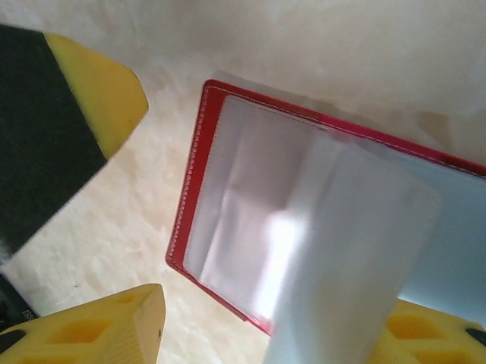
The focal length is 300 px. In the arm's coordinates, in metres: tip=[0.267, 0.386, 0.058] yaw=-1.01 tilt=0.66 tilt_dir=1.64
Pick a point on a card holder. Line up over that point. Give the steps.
Card holder: pixel (190, 189)
Where the gripper would land: (303, 251)
Error right in the image ≈ -0.066 m
Error up in the image ≈ 0.023 m
Image right, in the arm's axes = (cos(yaw), sin(yaw)) = (cos(-1.01), sin(-1.01)) = (0.532, -0.847)
Image up, in the arm's axes = (-sin(yaw), cos(yaw)) = (0.847, 0.532)
Move = error right × image right + error up × image up = -0.066 × (0.532, -0.847) + 0.023 × (0.847, 0.532) = (-0.016, 0.068) m
Target = tip + move = (0.267, 0.386) + (-0.016, 0.068) = (0.251, 0.454) m
Distance to move = √((-0.016)² + 0.068²) = 0.070 m
Lined up before the move (within 0.02 m)? 0.070 ≥ 0.02, so no
